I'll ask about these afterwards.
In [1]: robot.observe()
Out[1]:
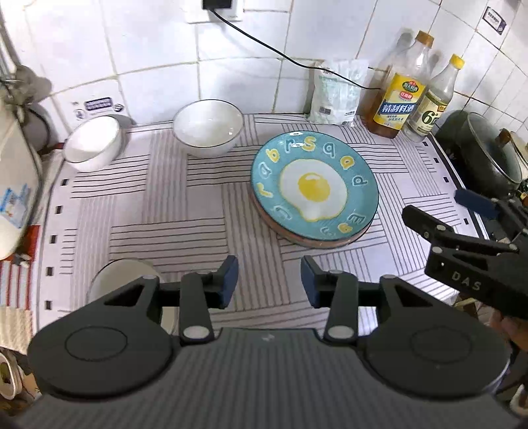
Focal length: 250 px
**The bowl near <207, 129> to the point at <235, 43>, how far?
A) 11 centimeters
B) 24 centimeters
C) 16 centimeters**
C

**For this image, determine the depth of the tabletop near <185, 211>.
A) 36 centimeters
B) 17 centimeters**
A

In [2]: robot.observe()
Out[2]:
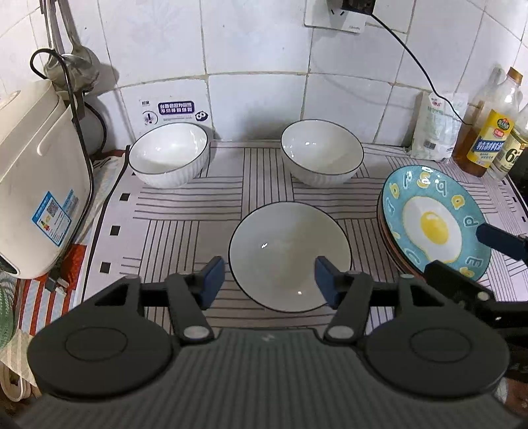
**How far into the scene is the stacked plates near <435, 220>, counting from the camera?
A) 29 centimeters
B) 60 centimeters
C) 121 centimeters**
A

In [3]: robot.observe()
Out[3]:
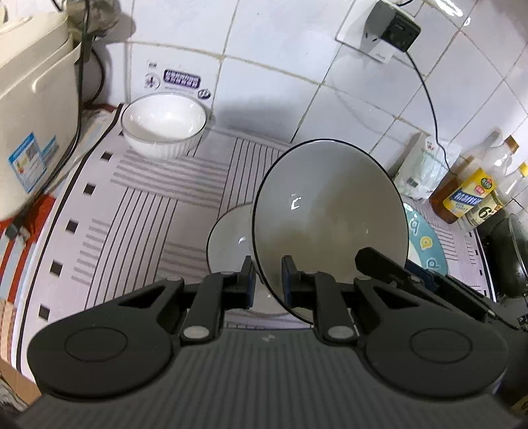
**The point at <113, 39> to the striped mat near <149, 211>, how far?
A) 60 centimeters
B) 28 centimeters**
B

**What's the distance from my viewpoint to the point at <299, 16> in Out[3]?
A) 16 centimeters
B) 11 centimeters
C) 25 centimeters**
C

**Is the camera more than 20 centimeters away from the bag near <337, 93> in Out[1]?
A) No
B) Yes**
B

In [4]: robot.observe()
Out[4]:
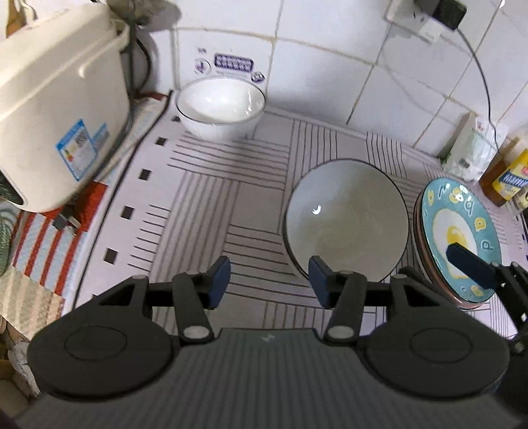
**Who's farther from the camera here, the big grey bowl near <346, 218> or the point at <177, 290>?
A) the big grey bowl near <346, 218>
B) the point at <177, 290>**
A

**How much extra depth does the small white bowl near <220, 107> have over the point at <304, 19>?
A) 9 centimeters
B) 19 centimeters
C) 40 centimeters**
A

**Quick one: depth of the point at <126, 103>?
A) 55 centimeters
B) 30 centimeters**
B

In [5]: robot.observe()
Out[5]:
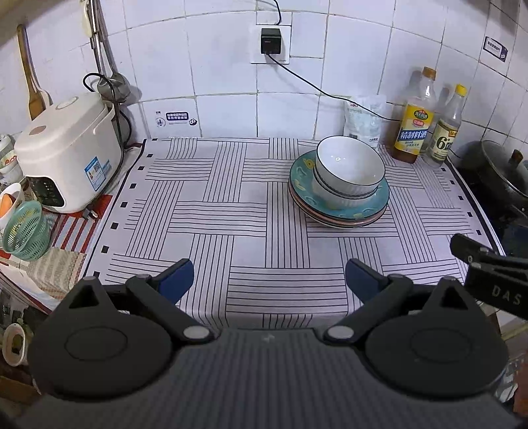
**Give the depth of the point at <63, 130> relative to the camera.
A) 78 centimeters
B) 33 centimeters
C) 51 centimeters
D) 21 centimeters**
B

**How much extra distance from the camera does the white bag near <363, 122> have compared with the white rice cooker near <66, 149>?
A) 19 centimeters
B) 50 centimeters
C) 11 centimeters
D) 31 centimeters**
A

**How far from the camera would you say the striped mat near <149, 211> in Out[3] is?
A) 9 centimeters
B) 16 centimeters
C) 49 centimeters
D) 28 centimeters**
D

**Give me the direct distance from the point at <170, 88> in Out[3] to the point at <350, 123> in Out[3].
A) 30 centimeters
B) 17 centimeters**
A

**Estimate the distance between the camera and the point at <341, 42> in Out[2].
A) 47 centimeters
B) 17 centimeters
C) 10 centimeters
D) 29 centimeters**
D

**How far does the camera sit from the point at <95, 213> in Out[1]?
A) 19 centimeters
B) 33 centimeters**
B

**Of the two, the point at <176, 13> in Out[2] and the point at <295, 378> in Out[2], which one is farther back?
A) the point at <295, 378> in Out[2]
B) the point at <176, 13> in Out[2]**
B

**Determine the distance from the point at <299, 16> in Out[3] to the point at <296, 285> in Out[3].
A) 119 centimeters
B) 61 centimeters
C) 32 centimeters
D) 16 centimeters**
C

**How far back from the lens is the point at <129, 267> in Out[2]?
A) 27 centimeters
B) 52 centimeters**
A

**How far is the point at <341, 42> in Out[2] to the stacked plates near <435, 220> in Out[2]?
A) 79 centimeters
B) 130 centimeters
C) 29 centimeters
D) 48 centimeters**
C

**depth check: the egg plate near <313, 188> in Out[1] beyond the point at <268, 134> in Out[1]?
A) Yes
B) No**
B

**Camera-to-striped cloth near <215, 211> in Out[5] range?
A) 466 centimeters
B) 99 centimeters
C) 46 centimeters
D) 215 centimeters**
C

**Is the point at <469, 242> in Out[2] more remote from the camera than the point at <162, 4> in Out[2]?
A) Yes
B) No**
A

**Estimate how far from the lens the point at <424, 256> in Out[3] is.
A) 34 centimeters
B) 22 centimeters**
A

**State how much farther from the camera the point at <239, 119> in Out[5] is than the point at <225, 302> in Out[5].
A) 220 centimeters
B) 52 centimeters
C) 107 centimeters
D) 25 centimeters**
D

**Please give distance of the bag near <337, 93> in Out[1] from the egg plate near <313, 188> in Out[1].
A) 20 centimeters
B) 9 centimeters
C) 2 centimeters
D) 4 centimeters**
A

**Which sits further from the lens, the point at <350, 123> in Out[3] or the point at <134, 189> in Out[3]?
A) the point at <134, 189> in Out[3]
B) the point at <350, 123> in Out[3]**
B

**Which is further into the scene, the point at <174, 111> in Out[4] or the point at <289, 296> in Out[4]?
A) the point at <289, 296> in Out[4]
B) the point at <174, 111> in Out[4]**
B

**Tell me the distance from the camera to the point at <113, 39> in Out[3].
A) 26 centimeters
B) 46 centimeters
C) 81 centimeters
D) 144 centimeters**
A

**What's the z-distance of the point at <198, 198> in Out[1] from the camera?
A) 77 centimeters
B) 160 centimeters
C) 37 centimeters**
C

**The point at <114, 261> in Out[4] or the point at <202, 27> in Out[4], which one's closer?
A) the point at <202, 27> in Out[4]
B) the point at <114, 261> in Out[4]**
B

